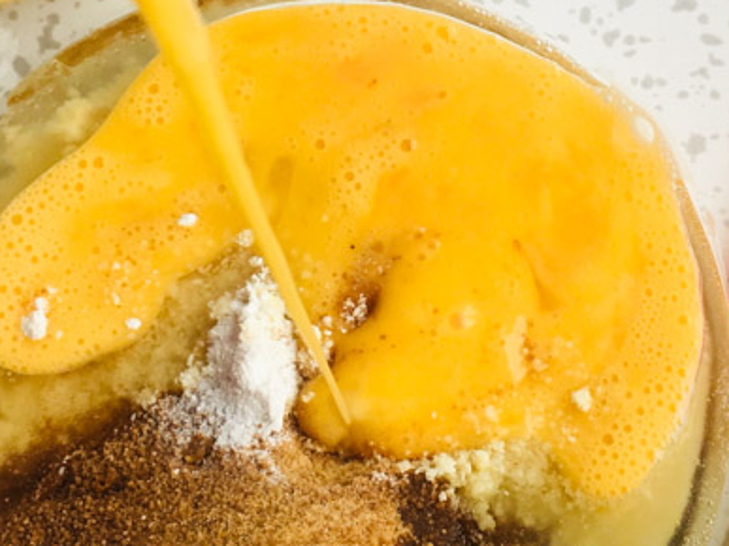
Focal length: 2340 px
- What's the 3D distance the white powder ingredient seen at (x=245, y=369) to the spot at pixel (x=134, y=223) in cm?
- 3.7 centimeters
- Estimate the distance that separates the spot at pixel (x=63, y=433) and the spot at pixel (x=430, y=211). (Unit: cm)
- 7.2 centimeters
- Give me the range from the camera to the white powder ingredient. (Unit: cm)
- 37.5 centimeters
